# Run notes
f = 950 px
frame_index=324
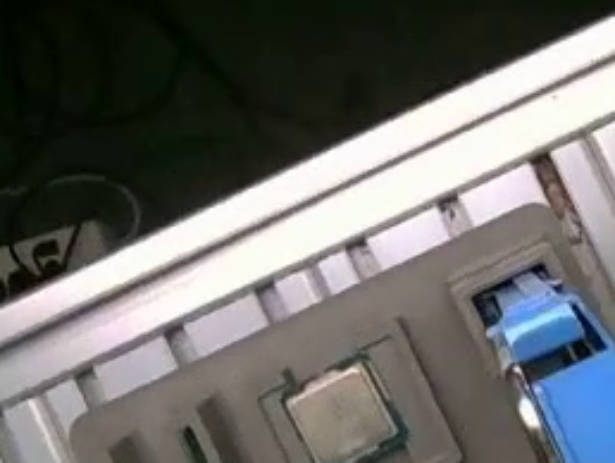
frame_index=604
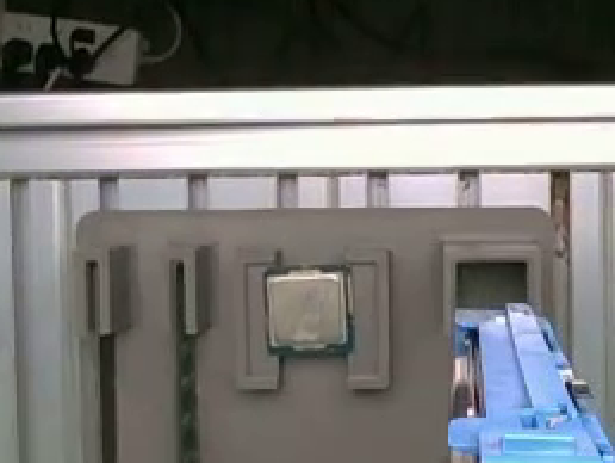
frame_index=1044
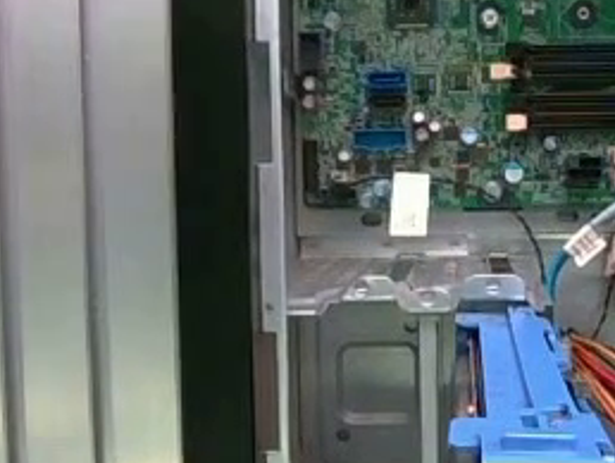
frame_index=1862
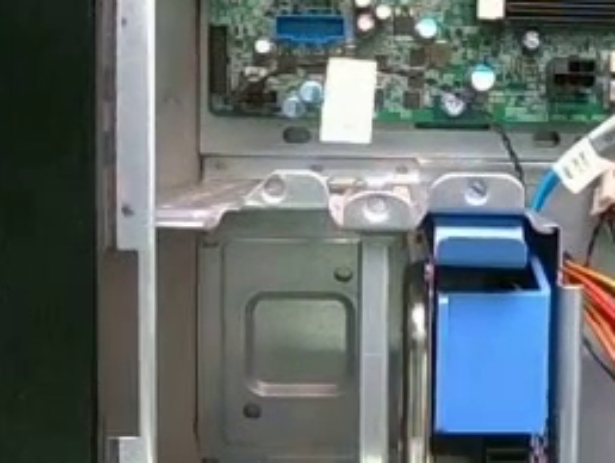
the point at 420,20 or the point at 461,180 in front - the point at 461,180
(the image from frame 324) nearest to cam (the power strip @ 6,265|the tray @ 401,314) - the tray
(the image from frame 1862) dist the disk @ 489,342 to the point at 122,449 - 0.067 m
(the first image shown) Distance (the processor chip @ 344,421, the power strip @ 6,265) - 0.968 m
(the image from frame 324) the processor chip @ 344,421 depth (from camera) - 0.354 m
